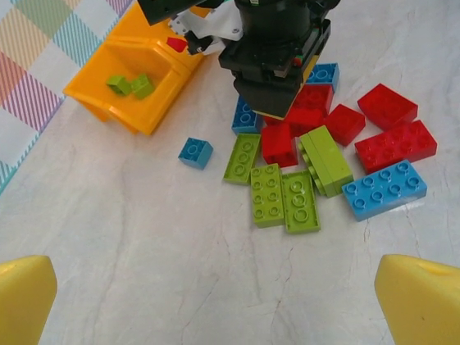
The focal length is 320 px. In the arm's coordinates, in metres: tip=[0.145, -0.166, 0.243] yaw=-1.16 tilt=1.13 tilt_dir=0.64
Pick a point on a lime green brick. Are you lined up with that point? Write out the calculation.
Lime green brick: at (267, 195)
Where the gripper would land, going straight down: (334, 340)
Gap right in the picture ≈ -0.036 m
Gap up in the picture ≈ 0.130 m
Picture right, in the arm's axes = (cos(yaw), sin(yaw)) = (cos(-1.16), sin(-1.16)) = (0.399, -0.917)
Picture up, in the arm's axes = (-sin(yaw), cos(yaw)) = (0.917, 0.399)
Move = gap right * picture right + gap up * picture up = -0.036 * (0.399, -0.917) + 0.130 * (0.917, 0.399) = (0.105, 0.085) m
New position = tip + move = (0.145, -0.166) + (0.105, 0.085) = (0.250, -0.081) m
Length of the move = sqrt(0.105^2 + 0.085^2) = 0.135 m
Lined up (within 0.02 m)? 0.135 >= 0.02, so no
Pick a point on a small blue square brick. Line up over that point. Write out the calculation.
Small blue square brick: at (325, 74)
Where the gripper would land, going straight down: (334, 340)
Gap right in the picture ≈ 0.053 m (measured in the arm's xy plane; from this camera angle, the point appears left of the landing spot)
Gap up in the picture ≈ 0.268 m
Picture right, in the arm's axes = (cos(yaw), sin(yaw)) = (cos(-1.16), sin(-1.16)) = (0.399, -0.917)
Picture up, in the arm's axes = (-sin(yaw), cos(yaw)) = (0.917, 0.399)
Move = gap right * picture right + gap up * picture up = 0.053 * (0.399, -0.917) + 0.268 * (0.917, 0.399) = (0.267, 0.058) m
New position = tip + move = (0.145, -0.166) + (0.267, 0.058) = (0.412, -0.108) m
Length of the move = sqrt(0.267^2 + 0.058^2) = 0.273 m
Already lined up (within 0.02 m)? 0.273 >= 0.02, so no
